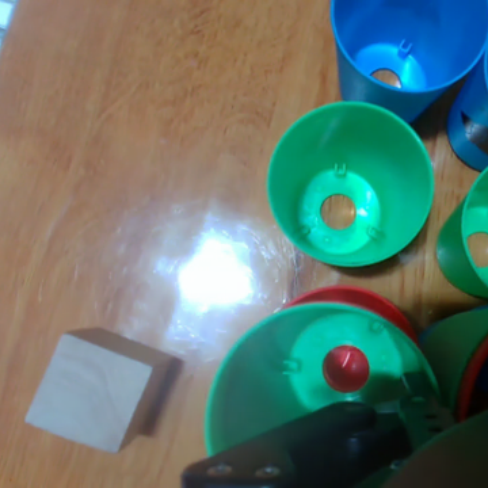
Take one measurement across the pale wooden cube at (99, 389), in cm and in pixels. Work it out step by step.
True size ~ 5.9 cm
Endpoints: (78, 442), (121, 336)
Apparent size = sqrt((121 - 78)**2 + (442 - 336)**2) = 114 px
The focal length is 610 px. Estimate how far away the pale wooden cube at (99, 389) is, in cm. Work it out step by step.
Depth = focal length * true size / apparent size = 610 * 5.9 / 114 = 31.6 cm
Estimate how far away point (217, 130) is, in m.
0.371
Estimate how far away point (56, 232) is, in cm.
36.1
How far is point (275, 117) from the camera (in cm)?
37.4
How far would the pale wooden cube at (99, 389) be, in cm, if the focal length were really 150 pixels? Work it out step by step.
Depth = focal length * true size / apparent size = 150 * 5.9 / 114 = 7.8 cm
